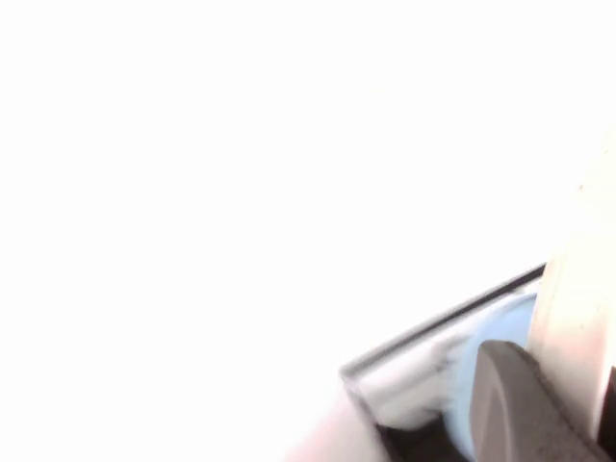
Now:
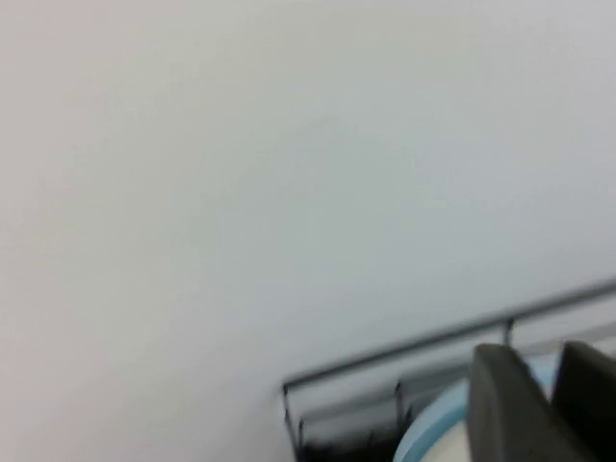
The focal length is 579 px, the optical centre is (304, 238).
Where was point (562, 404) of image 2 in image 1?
on the gripper
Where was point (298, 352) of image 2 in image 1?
[343, 352]
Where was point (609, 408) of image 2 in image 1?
on the gripper
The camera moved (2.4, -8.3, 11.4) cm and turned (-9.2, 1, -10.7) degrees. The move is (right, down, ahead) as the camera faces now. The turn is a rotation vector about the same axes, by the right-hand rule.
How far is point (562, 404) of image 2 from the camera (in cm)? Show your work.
Match in image 1: it moves with the camera, so can't triangulate
Depth ≈ 11.4 cm
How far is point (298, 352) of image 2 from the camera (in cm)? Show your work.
Match in image 1: (343, 352)
Lens distortion: small
Without the rotation = (343, 352) rotated by (9.2, -1, 10.7) degrees = (319, 262)
Parallax in y = 262 − 352 = -90 px
Pixels from centre = 262 − 238 = 24 px
Depth = (focal length × move down − pixels from centre × move ahead) ÷ parallax = (579 × (-8.3) − 24 × 11.4) ÷ (-90) = (-4805.7 − 273.6) ÷ (-90) = -5079.3 ÷ (-90) = 56.4 cm
